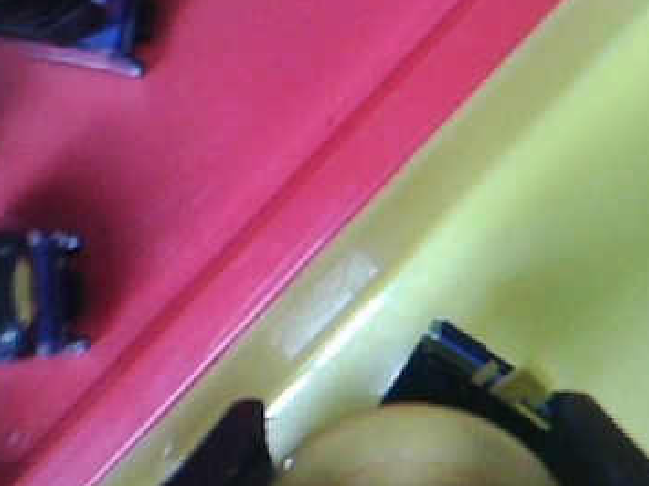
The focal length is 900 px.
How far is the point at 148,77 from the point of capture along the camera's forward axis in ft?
0.795

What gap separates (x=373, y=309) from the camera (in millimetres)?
228

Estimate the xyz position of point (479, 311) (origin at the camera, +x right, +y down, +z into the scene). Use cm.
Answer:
(3.9, 1.7, 22.3)

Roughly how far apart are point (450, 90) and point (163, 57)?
3.32 inches

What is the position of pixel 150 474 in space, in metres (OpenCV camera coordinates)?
(-0.041, 0.054, 0.220)

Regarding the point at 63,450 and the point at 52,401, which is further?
the point at 52,401

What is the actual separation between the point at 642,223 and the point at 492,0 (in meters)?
0.067

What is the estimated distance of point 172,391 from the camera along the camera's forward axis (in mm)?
205

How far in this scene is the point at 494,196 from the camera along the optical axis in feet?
0.735

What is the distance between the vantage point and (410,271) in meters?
0.227

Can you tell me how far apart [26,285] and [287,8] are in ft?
0.310

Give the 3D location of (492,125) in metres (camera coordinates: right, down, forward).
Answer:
(0.040, -0.028, 0.213)

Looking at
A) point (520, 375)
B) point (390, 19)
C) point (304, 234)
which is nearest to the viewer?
point (520, 375)

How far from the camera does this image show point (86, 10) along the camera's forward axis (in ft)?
0.696

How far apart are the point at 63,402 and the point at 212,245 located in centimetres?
5.6

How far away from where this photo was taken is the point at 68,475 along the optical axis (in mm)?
207

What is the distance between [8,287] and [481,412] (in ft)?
0.404

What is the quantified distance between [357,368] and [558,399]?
0.386ft

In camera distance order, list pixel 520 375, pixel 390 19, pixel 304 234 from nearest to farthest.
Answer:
pixel 520 375 < pixel 304 234 < pixel 390 19

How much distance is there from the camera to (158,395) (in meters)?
0.206

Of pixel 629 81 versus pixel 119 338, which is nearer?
pixel 629 81

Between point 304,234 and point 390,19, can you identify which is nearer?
point 304,234

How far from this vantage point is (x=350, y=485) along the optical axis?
99 millimetres
